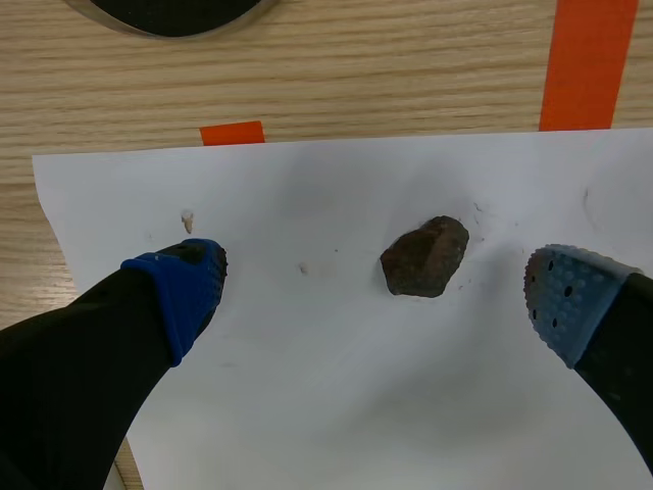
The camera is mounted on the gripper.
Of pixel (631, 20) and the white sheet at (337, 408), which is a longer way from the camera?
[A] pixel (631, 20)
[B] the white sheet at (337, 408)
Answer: [B]
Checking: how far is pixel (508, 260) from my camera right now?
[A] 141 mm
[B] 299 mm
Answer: [A]
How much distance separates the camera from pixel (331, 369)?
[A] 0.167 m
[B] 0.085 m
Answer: [A]
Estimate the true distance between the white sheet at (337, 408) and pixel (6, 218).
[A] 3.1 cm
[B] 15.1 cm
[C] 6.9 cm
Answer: [B]
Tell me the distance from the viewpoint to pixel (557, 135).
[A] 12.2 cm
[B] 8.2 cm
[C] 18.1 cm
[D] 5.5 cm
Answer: [A]
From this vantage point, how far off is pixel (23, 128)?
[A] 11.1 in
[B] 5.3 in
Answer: [B]
